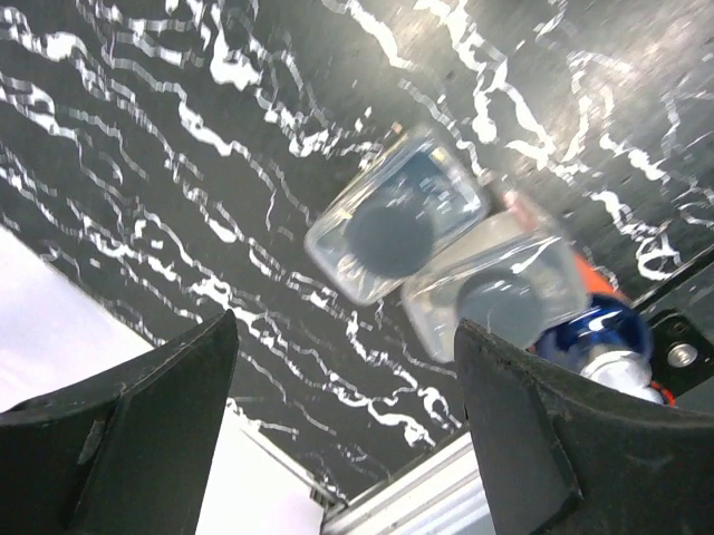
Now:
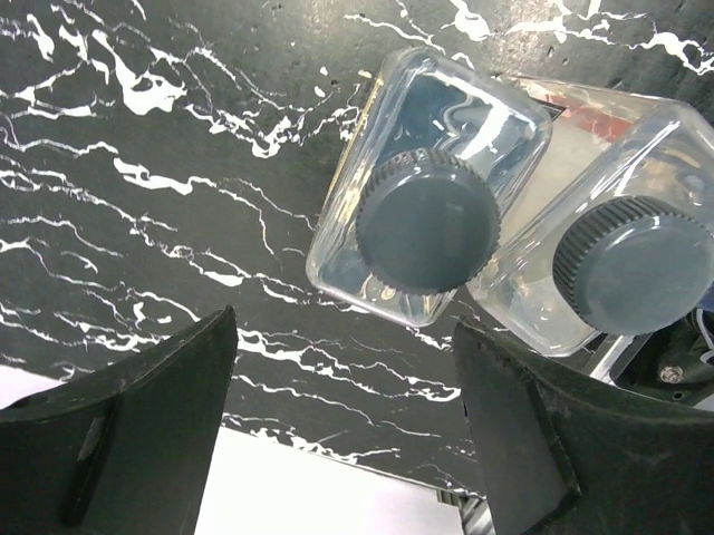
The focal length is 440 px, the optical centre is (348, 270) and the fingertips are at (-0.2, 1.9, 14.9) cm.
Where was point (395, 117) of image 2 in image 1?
[399, 166]
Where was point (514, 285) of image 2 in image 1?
[431, 300]
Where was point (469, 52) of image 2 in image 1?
[476, 146]
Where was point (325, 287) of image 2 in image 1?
[315, 253]
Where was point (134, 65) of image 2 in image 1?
[231, 41]
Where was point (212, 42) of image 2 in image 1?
[297, 53]
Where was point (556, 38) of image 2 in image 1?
[536, 165]
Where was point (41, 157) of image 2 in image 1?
[124, 75]
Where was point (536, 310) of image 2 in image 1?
[437, 323]
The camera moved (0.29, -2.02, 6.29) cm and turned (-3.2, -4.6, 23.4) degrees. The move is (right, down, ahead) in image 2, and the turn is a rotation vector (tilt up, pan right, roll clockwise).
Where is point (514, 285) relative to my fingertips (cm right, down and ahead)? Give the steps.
In image 1: (431, 300)
Lens distortion: small
Without the rotation = (431, 300) rotated by (3.2, 4.6, -23.4) degrees = (467, 233)
Parallax in y = 233 − 285 = -52 px
Pixels from centre = 233 − 270 = -37 px
Depth = (focal length × move down − pixels from centre × move ahead) ÷ parallax = (440 × (-2.02) − (-37) × 6.29) ÷ (-52) = (-888.8 − (-232.73)) ÷ (-52) = -656.07 ÷ (-52) = 12.6 cm
Right of the camera = (x − centre x) × depth ÷ focal length = (514 − 348) × 12.6 ÷ 440 = 4.8 cm
Down from the camera = (y − centre y) × depth ÷ focal length = (285 − 270) × 12.6 ÷ 440 = 0.4 cm
Offset = (right, down, depth) − fingertips = (4.8, 0.4, 12.6) − (-0.2, 1.9, 14.9) = (5.0, -1.5, -2.3) cm
Is that point where the fingertips would close? no
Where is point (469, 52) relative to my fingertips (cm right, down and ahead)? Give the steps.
In image 1: (476, 146)
Lens distortion: small
Without the rotation = (476, 146) rotated by (3.2, 4.6, -23.4) degrees = (449, 67)
Parallax in x = 449 − 469 = -20 px
Pixels from centre = 449 − 348 = 101 px
Depth = (focal length × move right − pixels from centre × move ahead) ÷ parallax = (440 × 0.29 − 101 × 6.29) ÷ (-20) = (127.6 − 635.29) ÷ (-20) = -507.69 ÷ (-20) = 25.4 cm
Right of the camera = (x − centre x) × depth ÷ focal length = (469 − 348) × 25.4 ÷ 440 = 7.0 cm
Down from the camera = (y − centre y) × depth ÷ focal length = (52 − 270) × 25.4 ÷ 440 = -12.6 cm
Offset = (right, down, depth) − fingertips = (7.0, -12.6, 25.4) − (-0.2, 1.9, 14.9) = (7.2, -14.5, 10.5) cm
Is that point where the fingertips would close? no
